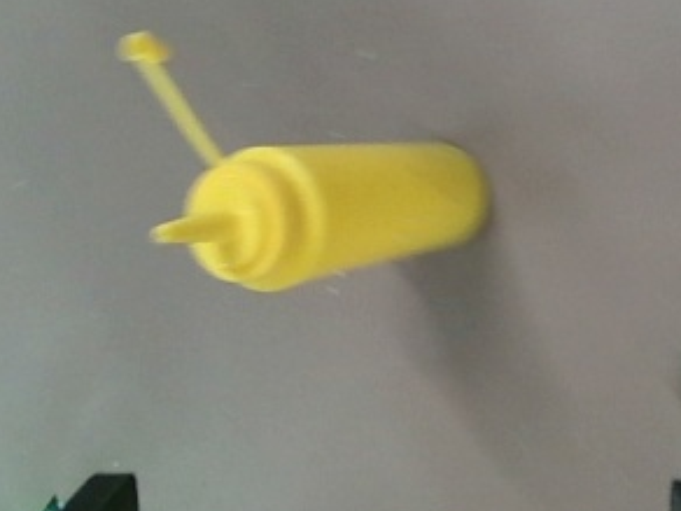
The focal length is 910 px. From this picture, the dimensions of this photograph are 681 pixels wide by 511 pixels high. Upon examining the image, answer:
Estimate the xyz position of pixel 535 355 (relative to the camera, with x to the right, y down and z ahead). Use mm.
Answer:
(87, 44, 398)

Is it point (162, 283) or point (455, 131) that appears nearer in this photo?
point (455, 131)

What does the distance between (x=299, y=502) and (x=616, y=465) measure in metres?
0.174

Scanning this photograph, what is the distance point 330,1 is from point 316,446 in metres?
0.224

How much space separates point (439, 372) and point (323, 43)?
0.560 feet

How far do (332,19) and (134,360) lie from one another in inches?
9.03

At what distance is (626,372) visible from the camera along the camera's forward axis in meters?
0.375

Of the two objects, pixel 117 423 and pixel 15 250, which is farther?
pixel 15 250

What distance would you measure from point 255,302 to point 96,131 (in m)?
0.148

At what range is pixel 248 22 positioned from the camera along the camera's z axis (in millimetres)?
473

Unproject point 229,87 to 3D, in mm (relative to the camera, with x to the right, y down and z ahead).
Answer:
(-57, -89, 484)

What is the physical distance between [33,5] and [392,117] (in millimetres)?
264

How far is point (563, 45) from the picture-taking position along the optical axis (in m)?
0.376

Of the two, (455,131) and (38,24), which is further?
(38,24)

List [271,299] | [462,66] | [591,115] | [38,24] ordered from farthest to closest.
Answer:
[38,24], [271,299], [462,66], [591,115]

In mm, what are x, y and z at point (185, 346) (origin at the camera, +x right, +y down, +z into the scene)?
(-83, 49, 519)

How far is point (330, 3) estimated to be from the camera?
443 millimetres

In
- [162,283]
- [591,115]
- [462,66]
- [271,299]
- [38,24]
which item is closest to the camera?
[591,115]

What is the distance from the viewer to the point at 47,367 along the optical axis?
0.583 meters

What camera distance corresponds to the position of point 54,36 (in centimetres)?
55.6

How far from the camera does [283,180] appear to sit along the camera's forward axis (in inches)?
11.57

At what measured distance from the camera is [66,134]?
1.829 feet

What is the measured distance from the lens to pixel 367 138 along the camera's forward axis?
438 millimetres
